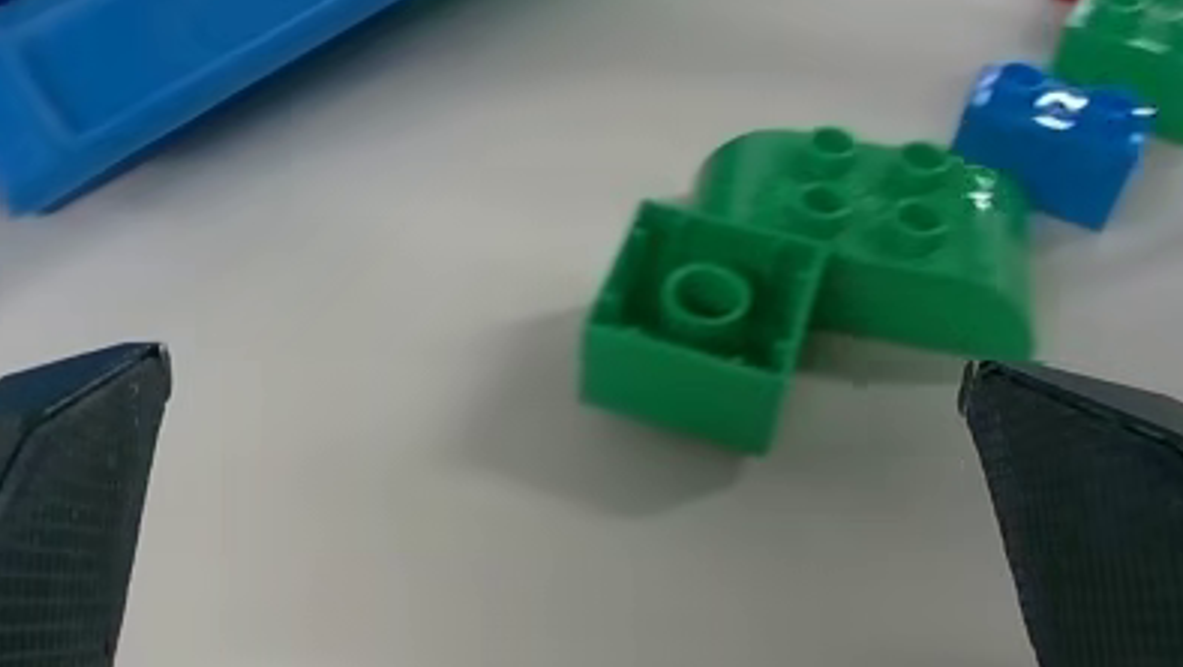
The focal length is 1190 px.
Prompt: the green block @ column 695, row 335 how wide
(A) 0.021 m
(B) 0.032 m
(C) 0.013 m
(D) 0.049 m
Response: B

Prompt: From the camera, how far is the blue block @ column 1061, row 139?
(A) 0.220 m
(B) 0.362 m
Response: A

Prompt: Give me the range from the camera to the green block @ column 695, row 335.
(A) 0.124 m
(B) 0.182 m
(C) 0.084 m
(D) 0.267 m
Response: B

